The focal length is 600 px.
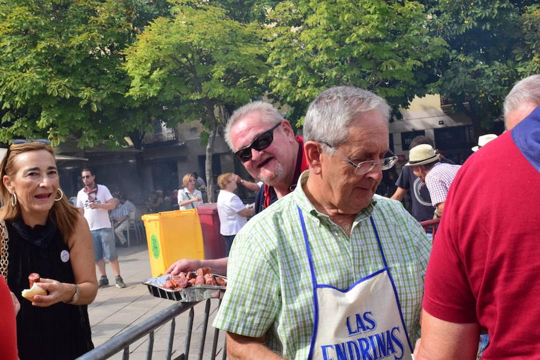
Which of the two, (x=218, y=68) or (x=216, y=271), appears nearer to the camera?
(x=216, y=271)

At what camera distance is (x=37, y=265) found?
295 centimetres

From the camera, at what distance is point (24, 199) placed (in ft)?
9.92

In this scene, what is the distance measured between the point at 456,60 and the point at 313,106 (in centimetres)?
1963

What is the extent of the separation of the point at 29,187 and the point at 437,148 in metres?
26.2

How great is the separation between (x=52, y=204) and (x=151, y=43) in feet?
50.5

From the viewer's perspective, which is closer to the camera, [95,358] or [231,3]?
[95,358]

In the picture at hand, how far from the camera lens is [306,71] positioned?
61.6 ft

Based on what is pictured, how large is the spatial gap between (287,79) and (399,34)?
398 centimetres

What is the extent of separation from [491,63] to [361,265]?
2033 centimetres

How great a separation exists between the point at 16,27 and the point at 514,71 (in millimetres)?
15843

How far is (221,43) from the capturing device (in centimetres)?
1795

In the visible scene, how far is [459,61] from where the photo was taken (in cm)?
2022

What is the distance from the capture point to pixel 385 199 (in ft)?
7.45

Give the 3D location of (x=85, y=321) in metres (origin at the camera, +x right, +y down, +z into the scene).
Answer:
(-0.95, 0.73, 3.07)

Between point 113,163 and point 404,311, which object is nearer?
point 404,311

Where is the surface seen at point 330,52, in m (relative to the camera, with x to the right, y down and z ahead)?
(1.81, -3.83, 17.94)

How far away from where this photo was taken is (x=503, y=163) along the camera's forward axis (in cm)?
136

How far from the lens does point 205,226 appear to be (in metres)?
11.4

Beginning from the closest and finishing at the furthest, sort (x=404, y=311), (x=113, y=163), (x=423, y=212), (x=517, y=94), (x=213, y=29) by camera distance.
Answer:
(x=404, y=311)
(x=517, y=94)
(x=423, y=212)
(x=213, y=29)
(x=113, y=163)

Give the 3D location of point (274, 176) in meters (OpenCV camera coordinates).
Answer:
(0.02, -0.02, 3.08)

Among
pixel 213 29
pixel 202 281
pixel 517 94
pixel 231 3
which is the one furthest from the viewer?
pixel 231 3

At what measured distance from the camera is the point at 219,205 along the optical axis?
9.86 meters
